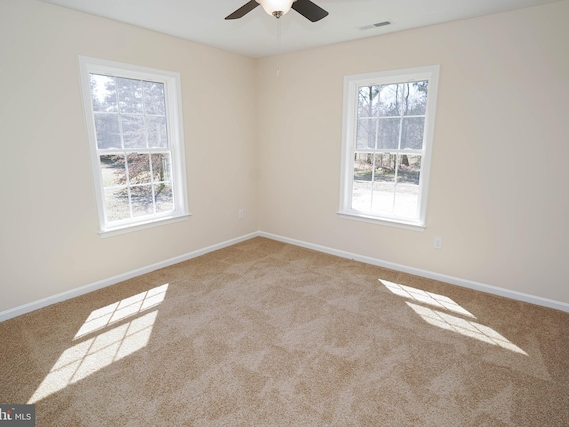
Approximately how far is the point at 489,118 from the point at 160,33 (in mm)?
3290

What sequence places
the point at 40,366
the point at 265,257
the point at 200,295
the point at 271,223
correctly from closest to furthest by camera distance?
the point at 40,366, the point at 200,295, the point at 265,257, the point at 271,223

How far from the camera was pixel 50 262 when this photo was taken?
2875mm

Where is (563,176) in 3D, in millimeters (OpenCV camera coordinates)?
(2306, -306, 2676)

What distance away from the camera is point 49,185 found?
110 inches

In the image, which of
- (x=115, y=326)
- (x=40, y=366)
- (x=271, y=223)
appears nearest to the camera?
(x=40, y=366)

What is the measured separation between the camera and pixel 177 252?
155 inches

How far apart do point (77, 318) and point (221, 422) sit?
1.70 meters

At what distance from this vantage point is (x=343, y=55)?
143 inches

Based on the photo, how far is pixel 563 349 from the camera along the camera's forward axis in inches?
90.6

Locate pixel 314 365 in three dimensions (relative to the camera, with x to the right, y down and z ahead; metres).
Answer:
(0.20, 1.01, 2.15)

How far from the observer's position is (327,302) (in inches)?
117

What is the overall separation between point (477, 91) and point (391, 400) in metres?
2.68

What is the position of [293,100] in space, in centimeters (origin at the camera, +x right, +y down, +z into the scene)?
(12, -145, 418)

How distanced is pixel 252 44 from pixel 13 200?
110 inches

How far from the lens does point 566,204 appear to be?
2694 millimetres

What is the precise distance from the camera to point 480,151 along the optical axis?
9.85 ft

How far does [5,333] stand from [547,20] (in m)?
4.85

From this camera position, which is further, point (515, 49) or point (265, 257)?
point (265, 257)

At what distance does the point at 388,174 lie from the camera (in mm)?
3664

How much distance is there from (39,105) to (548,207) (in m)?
4.32

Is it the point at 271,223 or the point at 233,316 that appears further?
the point at 271,223

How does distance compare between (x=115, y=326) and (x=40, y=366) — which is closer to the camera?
(x=40, y=366)
